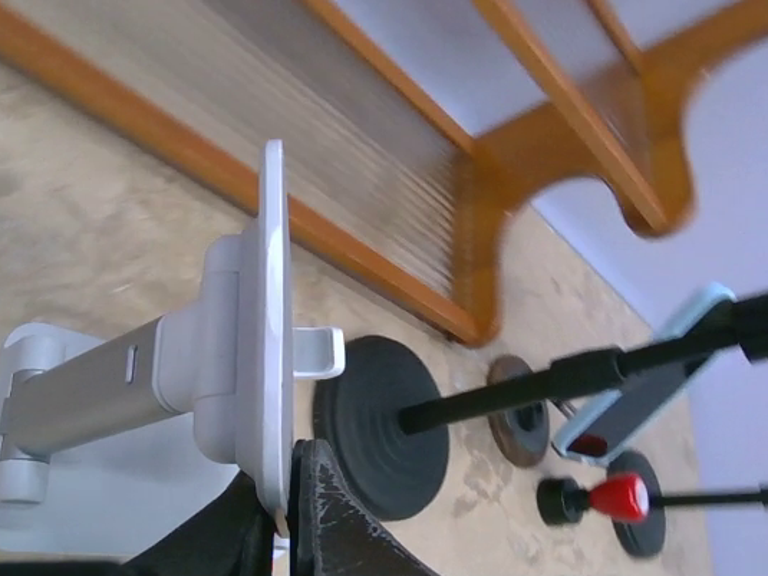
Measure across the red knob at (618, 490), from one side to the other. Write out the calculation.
Physical size ≈ 3.5 cm
Opposite edges: (618, 474), (618, 520)
Size in the image = 520 - 474 = 46 px
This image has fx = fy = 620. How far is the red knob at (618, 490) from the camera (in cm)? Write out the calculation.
Depth = focal length · physical size / size in the image = 620 · 3.5 / 46 = 47.2 cm
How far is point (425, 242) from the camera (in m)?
0.469
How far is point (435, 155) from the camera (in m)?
0.503
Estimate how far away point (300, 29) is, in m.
0.413
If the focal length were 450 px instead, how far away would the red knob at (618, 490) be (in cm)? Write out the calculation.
Depth = focal length · physical size / size in the image = 450 · 3.5 / 46 = 34.2 cm
